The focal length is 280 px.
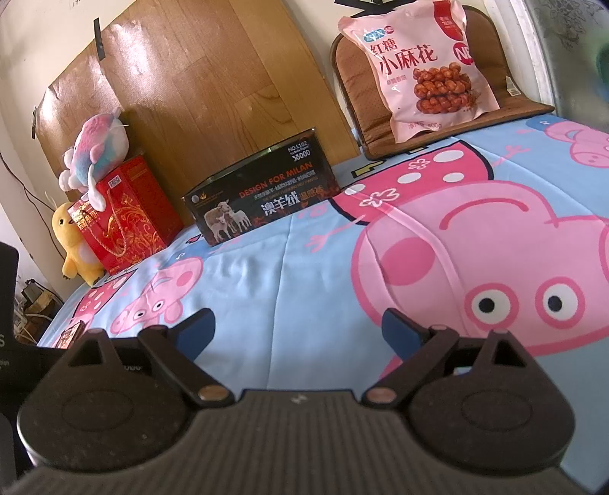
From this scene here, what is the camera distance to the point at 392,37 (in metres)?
0.33

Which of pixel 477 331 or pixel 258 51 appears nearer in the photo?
pixel 477 331

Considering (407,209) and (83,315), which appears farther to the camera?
(83,315)

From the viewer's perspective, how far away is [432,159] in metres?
0.31

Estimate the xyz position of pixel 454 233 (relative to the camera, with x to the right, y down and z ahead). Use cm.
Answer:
(11.3, -0.9, 18.5)

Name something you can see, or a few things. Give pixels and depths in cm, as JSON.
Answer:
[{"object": "wooden board", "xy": [198, 88], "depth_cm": 46.2}, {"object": "red gift bag", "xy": [129, 213], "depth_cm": 49.1}, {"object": "pink snack bag", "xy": [422, 69], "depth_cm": 34.0}, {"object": "black open-topped box", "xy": [262, 206], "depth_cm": 35.8}]

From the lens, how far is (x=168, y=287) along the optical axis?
338mm

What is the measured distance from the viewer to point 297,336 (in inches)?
6.97

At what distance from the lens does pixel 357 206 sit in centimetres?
29.1

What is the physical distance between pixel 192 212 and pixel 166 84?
1.042 ft

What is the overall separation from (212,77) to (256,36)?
0.11 m

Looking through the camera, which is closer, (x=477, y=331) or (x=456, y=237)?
(x=477, y=331)

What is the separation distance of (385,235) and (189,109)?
47.1cm

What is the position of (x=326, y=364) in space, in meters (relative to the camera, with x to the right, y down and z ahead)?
(0.015, 0.067, 0.149)

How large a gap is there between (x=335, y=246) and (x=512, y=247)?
5.76 inches

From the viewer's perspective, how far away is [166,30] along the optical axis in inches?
15.51

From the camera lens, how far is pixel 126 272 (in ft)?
1.68

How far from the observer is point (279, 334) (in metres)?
0.19
